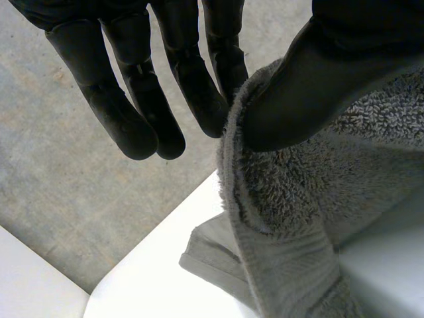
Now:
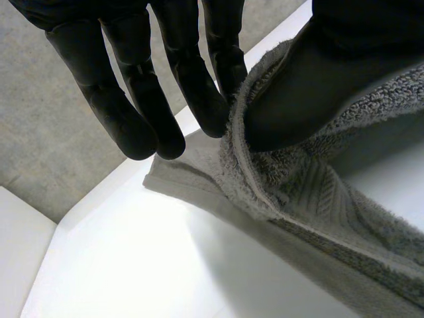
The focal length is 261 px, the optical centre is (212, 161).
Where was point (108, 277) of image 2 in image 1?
out of view
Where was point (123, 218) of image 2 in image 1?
[159, 300]
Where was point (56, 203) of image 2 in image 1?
[90, 272]
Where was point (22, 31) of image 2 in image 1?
[70, 114]
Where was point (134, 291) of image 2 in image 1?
out of view
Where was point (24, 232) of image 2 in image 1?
[58, 307]
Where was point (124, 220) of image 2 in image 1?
[160, 302]
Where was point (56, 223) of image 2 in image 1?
[89, 294]
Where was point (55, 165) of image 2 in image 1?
[91, 233]
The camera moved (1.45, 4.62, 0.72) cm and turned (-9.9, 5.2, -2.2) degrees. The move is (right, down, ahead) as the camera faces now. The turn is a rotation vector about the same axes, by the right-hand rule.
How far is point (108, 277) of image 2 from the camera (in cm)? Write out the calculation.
Match in image 1: out of view, so can't triangulate
Estimated depth ≈ 30.1 cm
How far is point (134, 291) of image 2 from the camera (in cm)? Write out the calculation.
Match in image 1: out of view, so can't triangulate
Estimated depth ≈ 25.3 cm
